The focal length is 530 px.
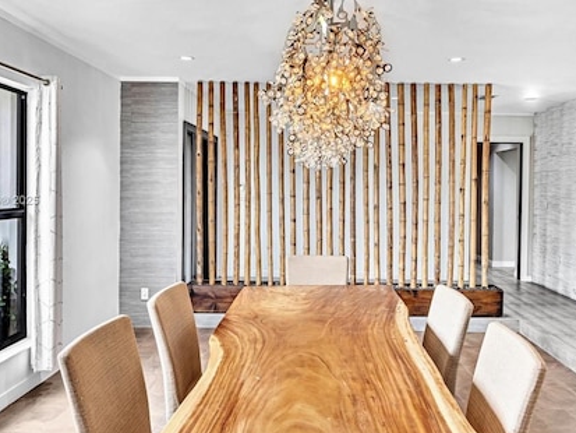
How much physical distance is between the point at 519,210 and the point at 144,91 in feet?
17.1

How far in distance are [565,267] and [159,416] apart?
16.5 feet

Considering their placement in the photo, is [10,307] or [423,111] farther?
[423,111]

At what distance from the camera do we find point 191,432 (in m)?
1.25

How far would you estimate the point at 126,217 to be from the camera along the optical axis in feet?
17.0

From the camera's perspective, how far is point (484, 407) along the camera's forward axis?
152 cm

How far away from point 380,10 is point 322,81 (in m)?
1.30

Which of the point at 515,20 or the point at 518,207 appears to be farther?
the point at 518,207

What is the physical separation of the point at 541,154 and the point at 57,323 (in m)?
6.04

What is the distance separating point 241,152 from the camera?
18.6 feet

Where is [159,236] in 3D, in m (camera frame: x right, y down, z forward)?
(-1.24, 0.19, 5.17)

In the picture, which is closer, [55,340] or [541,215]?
[55,340]

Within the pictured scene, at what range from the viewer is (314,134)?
6.93 feet

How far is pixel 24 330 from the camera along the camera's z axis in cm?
367

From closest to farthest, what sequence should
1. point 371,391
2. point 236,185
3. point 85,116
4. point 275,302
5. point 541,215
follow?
point 371,391, point 275,302, point 85,116, point 236,185, point 541,215

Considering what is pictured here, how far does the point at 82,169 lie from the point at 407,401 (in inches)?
142

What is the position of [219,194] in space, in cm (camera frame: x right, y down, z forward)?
(-77, -25, 600)

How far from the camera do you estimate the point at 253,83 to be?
5298 millimetres

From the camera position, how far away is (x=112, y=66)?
4.56 meters

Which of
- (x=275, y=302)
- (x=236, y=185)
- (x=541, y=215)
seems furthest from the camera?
(x=541, y=215)

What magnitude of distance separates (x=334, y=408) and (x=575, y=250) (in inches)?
217

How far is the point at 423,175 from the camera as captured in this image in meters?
5.48

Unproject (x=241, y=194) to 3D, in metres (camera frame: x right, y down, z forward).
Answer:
(-0.49, -0.24, 5.65)
